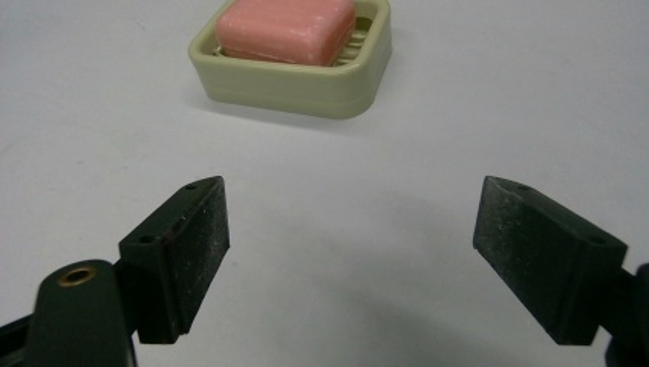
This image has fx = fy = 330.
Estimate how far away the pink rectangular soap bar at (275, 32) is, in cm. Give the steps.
Physical size ≈ 8.5 cm
Opposite edges: (215, 32), (351, 32)
Size in pixels = 351 − 215 = 136 px
Depth = focal length × physical size ÷ size in pixels = 330 × 8.5 ÷ 136 = 20.6 cm
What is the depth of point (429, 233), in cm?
15.7
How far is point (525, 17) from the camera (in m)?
0.233
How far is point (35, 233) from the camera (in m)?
0.192
